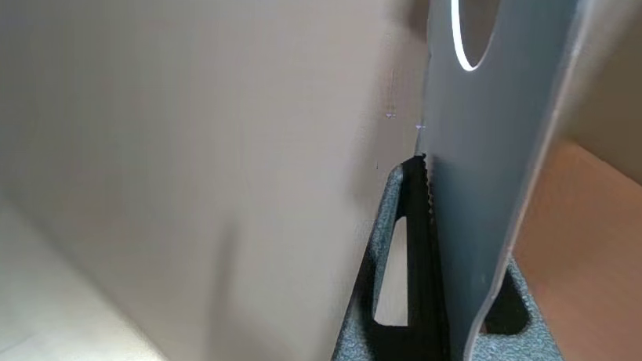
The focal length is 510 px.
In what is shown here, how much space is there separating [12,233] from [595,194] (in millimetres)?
1162

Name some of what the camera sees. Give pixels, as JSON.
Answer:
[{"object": "sign", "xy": [496, 153]}]

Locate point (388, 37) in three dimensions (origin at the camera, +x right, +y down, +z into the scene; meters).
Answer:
(0.041, -0.087, 0.308)

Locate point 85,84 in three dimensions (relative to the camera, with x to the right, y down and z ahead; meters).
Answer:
(-0.282, -0.114, 0.645)

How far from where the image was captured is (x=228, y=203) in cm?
53.2

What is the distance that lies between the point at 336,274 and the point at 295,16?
0.225 m

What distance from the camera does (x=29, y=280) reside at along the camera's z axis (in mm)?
1081

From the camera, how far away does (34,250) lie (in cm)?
112.4

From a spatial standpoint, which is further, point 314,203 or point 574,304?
point 574,304

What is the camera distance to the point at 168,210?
0.638m

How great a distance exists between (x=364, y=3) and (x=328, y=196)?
16.1 cm

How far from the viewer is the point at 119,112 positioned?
2.011ft

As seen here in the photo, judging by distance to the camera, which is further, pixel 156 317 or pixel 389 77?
pixel 156 317

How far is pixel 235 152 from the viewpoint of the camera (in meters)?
0.481

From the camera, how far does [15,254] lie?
1119 millimetres

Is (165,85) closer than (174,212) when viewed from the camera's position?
Yes

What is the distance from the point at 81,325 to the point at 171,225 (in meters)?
0.503

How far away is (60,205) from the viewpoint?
37.65 inches
